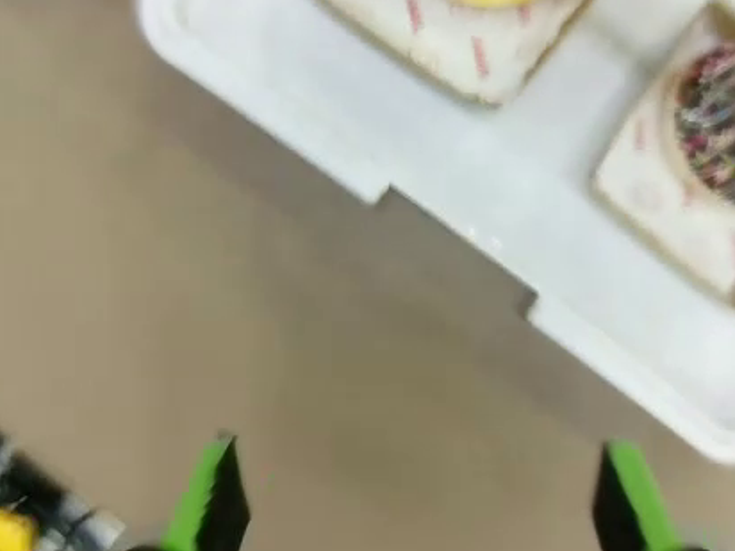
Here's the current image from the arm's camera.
what depth is the spot at pixel column 693, row 318 at
I need it in cm. Use a full sentence.
The camera's distance to the spot at pixel column 693, row 318 comes out to 34.2 centimeters.
Would you say the spot at pixel column 107, row 125 lies more than 71 centimeters from where the camera is? (Y/N)
N
If you measured straight from the spot at pixel column 728, row 419 to the spot at pixel column 297, row 90 with a ruler, what would you get? I need it in cm. Use a full sentence.
The vector from the spot at pixel column 728, row 419 to the spot at pixel column 297, row 90 has a length of 31.5 centimeters.
Please verify whether the lens is less than 20 centimeters from the spot at pixel column 297, row 90. (Y/N)
N
Tell me the distance between the camera and the spot at pixel column 534, row 79. I need it in cm. Use a full sentence.
Looking through the camera, the spot at pixel column 534, row 79 is about 33.1 centimeters away.
How far is the spot at pixel column 441, row 386 from me, looking through this camera? I need it in cm. Use a full sentence.
The spot at pixel column 441, row 386 sits 35.6 centimeters from the camera.
